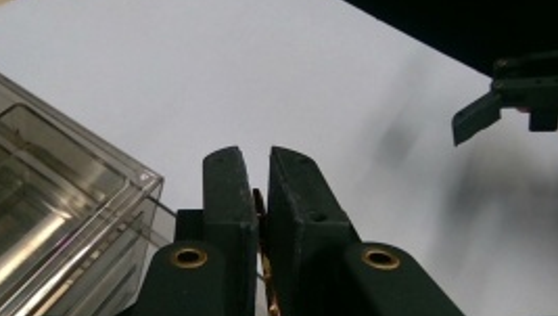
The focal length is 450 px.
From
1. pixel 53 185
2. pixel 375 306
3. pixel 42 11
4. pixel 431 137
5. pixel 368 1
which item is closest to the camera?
pixel 375 306

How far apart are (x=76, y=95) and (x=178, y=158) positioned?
0.300 feet

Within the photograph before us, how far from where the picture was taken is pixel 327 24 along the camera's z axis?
0.499 meters

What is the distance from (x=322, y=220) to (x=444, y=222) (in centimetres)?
30.2

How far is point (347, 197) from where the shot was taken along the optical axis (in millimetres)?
342

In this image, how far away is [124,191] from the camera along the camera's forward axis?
15.7 cm

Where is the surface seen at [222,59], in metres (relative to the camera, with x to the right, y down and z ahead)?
(-0.051, -0.087, 0.400)

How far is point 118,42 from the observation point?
36.8cm

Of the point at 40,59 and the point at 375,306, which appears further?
the point at 40,59

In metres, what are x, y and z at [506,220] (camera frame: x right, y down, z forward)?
(0.178, 0.050, 0.387)

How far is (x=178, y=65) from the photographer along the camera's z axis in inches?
14.76

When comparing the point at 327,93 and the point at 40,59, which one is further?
the point at 327,93

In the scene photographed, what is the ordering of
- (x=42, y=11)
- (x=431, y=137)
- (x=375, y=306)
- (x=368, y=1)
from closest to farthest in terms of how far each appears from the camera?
(x=375, y=306) → (x=42, y=11) → (x=431, y=137) → (x=368, y=1)

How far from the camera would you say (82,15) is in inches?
14.82

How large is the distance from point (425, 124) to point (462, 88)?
0.314 feet

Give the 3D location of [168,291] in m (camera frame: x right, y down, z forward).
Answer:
(-0.016, 0.019, 0.063)

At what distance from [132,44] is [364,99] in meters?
0.214

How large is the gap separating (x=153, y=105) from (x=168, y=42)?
0.269ft

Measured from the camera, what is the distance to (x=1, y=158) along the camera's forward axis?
175mm

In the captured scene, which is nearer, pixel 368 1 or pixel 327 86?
pixel 327 86

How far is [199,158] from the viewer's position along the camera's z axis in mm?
318

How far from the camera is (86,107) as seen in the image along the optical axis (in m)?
0.312

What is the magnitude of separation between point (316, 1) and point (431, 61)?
0.468 feet
